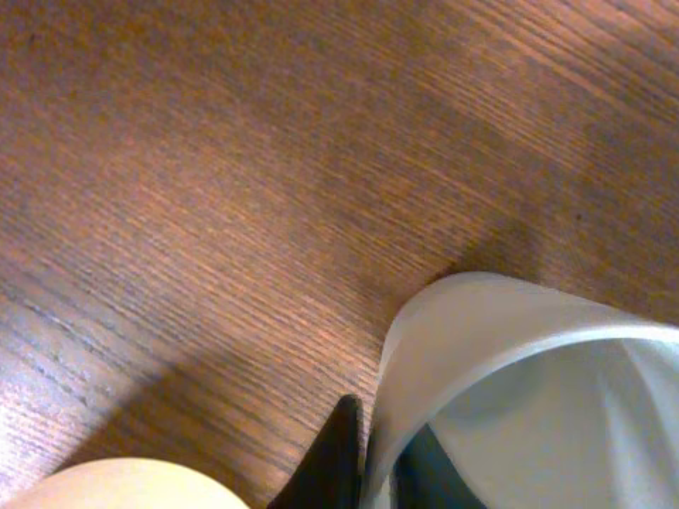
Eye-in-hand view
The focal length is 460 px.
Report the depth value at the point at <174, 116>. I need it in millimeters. ~142mm.
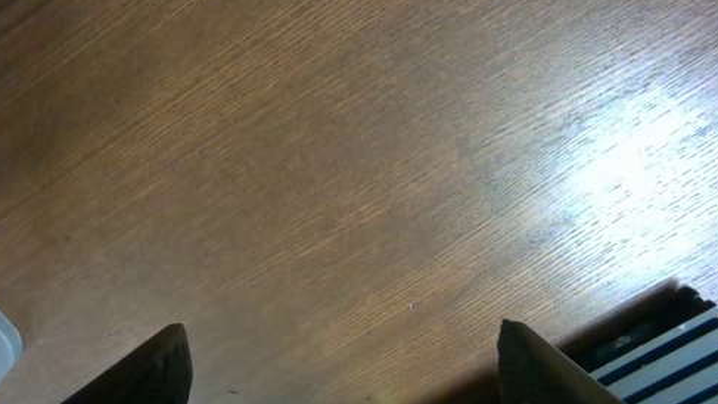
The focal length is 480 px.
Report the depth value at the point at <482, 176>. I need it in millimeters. ~257mm.
